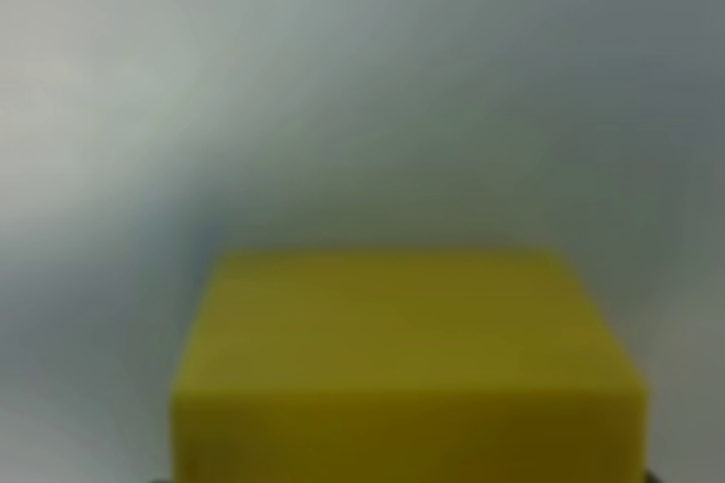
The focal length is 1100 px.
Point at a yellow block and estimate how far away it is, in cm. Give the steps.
Location: (410, 428)
Edge pixels: (175, 471), (643, 471)
Apparent size = 643 − 175 = 468 px
True size ≈ 4.1 cm
Depth = focal length × true size / apparent size = 1100 × 4.1 / 468 = 9.6 cm
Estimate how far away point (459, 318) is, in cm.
11.0
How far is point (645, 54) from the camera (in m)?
0.122
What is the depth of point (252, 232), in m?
0.126
